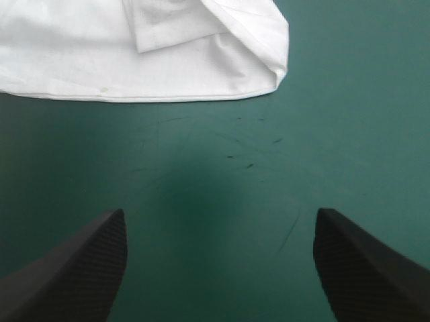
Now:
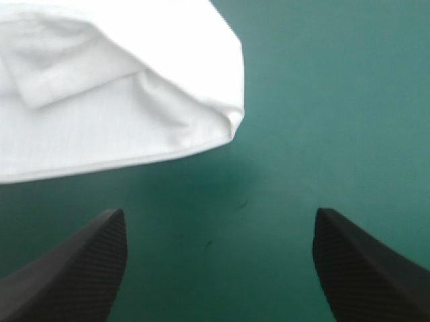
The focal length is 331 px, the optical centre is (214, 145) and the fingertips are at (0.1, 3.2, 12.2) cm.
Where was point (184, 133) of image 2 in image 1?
[241, 81]
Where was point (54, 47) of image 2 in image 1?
[165, 9]
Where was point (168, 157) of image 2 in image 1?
[228, 98]
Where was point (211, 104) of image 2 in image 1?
[265, 60]
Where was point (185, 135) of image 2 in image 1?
[242, 83]
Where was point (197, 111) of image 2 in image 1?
[253, 66]
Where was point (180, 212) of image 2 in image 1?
[231, 139]
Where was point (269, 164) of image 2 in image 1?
[300, 113]
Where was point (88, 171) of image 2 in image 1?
[171, 100]
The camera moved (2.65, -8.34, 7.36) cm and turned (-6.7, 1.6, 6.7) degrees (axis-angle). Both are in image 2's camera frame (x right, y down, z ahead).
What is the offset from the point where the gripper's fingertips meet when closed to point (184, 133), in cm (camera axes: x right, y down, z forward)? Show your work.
Same point in image 1: (241, 81)
Lens distortion: small
Without the rotation = (241, 81) rotated by (6.7, -1.6, -6.7) degrees = (222, 38)
Parallax in y = 38 - 133 = -95 px
Pixels from centre = 38 - 145 = -107 px
Depth = (focal length × move down - pixels from centre × move ahead) / parallax = (331 × (-8.34) - (-107) × 7.36) / (-95) = (-2760.54 - (-787.52)) / (-95) = -1973.02 / (-95) = 20.8 cm
Right of the camera = (x - centre x) × depth / focal length = (184 - 214) × 20.8 / 331 = -1.9 cm
Down from the camera = (y - centre y) × depth / focal length = (133 - 145) × 20.8 / 331 = -0.8 cm
Offset = (right, down, depth) - fingertips = (-1.9, -0.8, 20.8) - (0.1, 3.2, 12.2) = (-2.0, -4.0, 8.6) cm
Between the fingers? no
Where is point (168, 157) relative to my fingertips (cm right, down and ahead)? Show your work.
Same point in image 1: (228, 98)
Lens distortion: small
Without the rotation = (228, 98) rotated by (6.7, -1.6, -6.7) degrees = (211, 57)
Parallax in y = 57 - 157 = -100 px
Pixels from centre = 57 - 145 = -88 px
Depth = (focal length × move down - pixels from centre × move ahead) / parallax = (331 × (-8.34) - (-88) × 7.36) / (-100) = (-2760.54 - (-647.68)) / (-100) = -2112.86 / (-100) = 21.1 cm
Right of the camera = (x - centre x) × depth / focal length = (168 - 214) × 21.1 / 331 = -2.9 cm
Down from the camera = (y - centre y) × depth / focal length = (157 - 145) × 21.1 / 331 = 0.8 cm
Offset = (right, down, depth) - fingertips = (-2.9, 0.8, 21.1) - (0.1, 3.2, 12.2) = (-3.0, -2.4, 8.9) cm
Between the fingers? no
